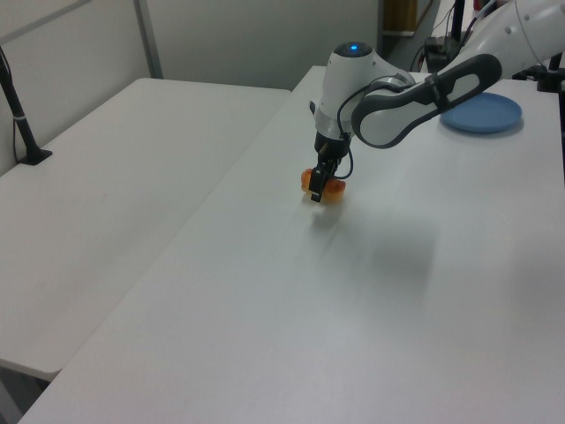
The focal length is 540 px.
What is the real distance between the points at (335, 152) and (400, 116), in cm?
21.8
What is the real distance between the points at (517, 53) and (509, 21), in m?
0.051
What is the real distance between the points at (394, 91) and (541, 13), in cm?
25.4
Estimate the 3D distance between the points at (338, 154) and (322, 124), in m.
0.079
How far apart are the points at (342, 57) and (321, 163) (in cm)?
24.2
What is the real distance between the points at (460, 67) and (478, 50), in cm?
3.7
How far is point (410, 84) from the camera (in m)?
1.001
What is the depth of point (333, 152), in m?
1.112
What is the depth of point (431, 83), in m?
0.883
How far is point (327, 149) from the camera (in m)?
1.110
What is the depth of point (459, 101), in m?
0.890
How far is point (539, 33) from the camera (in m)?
0.825
